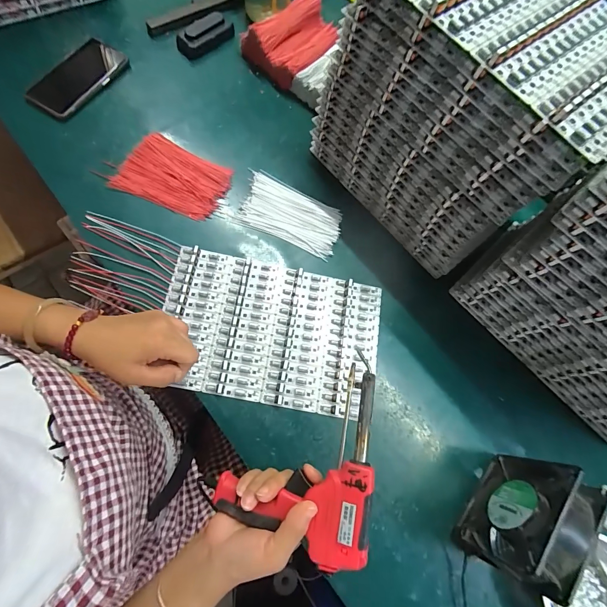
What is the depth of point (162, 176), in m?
0.496
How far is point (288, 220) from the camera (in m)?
0.506
